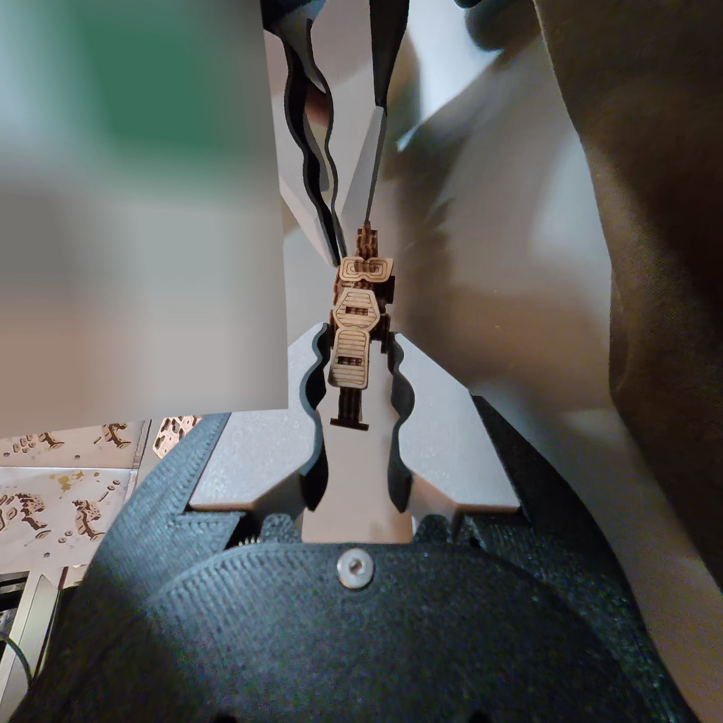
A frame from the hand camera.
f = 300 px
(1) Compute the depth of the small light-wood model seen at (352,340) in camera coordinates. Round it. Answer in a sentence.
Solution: The small light-wood model seen at (352,340) sits 12 cm from the camera.
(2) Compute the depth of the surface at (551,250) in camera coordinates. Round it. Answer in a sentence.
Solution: The surface at (551,250) sits 14 cm from the camera.
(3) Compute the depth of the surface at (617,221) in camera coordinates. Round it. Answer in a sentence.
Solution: The surface at (617,221) sits 10 cm from the camera.
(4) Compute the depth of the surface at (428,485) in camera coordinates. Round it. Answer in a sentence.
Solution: The surface at (428,485) sits 7 cm from the camera.
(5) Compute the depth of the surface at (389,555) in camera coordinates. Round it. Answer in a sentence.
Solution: The surface at (389,555) sits 5 cm from the camera.
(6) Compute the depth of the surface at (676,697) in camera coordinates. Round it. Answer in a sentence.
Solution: The surface at (676,697) sits 4 cm from the camera.
